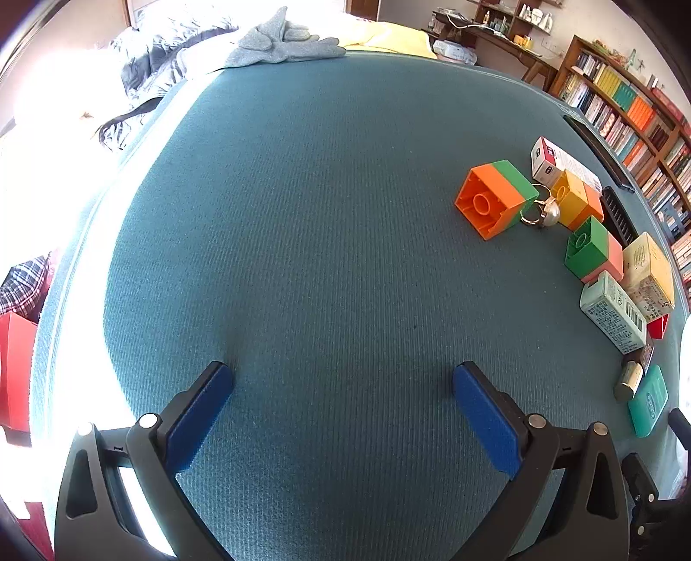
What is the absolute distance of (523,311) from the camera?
4.62 inches

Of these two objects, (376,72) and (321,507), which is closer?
(321,507)

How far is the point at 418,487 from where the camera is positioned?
85mm

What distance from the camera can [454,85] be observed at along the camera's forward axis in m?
0.234

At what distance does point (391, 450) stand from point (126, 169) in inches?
11.17

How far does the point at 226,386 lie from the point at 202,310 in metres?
0.041

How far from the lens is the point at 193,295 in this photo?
12.1 centimetres

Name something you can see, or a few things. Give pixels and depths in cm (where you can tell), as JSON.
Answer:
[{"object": "grey glove", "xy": [281, 41]}, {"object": "orange-green brick", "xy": [496, 199], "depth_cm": 11.5}]

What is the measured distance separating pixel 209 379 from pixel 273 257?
0.066m

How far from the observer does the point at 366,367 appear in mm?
109

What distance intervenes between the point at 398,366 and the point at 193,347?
96mm

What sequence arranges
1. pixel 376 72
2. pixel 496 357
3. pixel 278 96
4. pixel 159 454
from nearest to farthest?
1. pixel 159 454
2. pixel 496 357
3. pixel 278 96
4. pixel 376 72

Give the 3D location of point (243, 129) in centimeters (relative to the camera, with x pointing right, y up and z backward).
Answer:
(-7.8, 12.7, -17.5)

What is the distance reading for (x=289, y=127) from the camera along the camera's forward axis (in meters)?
0.175

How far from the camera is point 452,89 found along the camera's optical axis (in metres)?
0.229

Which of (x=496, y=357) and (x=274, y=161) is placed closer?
(x=496, y=357)

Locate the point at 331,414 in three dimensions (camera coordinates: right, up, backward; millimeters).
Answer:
(-4, -52, -102)

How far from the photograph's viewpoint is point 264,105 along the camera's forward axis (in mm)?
192
